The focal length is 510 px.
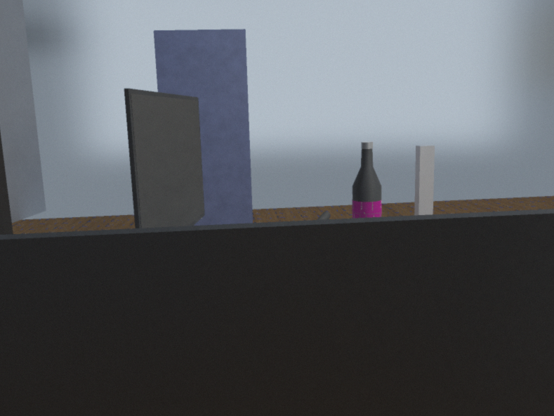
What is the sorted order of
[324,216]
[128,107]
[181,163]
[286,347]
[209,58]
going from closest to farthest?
[286,347] < [128,107] < [181,163] < [324,216] < [209,58]

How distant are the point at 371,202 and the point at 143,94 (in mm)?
642

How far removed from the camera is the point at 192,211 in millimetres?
1297

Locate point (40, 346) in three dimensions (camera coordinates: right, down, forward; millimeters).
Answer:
(-212, 124, 460)

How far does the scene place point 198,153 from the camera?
54.13 inches

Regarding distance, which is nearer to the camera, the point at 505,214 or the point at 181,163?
the point at 505,214

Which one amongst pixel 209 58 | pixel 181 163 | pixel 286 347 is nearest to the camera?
pixel 286 347

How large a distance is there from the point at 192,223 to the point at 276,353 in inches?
33.67

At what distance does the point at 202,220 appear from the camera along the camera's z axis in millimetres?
2857

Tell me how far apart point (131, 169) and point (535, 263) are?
657 mm

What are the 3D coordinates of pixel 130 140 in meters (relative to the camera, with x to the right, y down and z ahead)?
(-0.253, -0.116, 0.887)

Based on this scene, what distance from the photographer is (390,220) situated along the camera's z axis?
47.2 cm

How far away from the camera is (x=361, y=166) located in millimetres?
1329

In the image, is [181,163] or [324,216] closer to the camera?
[181,163]

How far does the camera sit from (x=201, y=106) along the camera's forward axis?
2748 millimetres

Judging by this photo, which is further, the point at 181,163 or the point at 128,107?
the point at 181,163

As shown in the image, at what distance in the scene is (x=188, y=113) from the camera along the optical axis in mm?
1276

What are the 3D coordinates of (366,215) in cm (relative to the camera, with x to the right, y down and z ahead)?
(23.0, 1.9, 132.2)

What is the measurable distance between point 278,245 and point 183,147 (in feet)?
2.668

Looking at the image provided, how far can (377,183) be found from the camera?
132.0 cm

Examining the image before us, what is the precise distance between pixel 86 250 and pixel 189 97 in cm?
90.5

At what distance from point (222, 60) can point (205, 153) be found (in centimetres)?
50.0

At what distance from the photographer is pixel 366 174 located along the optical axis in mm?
1317
